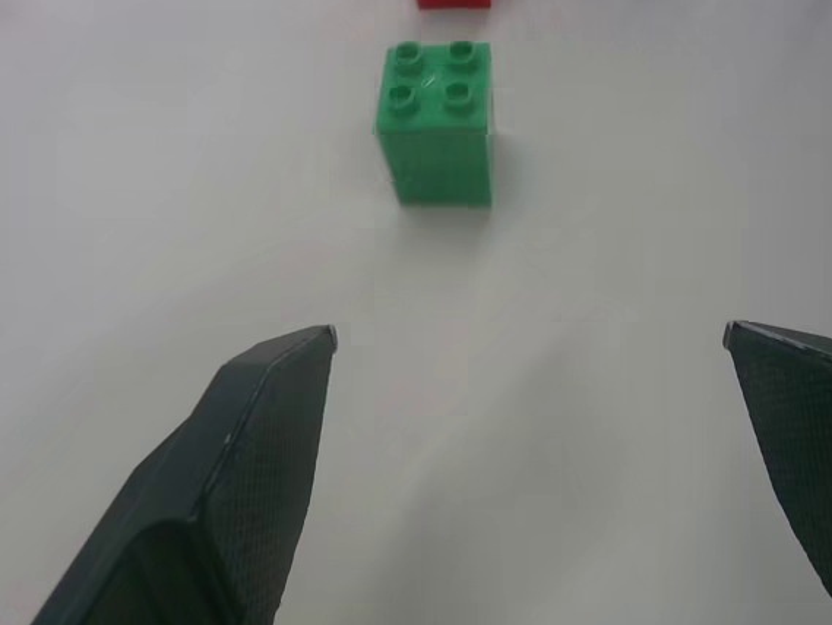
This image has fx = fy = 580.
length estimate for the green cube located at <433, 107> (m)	0.05
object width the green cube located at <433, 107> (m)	0.03
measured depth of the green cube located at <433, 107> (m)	0.16
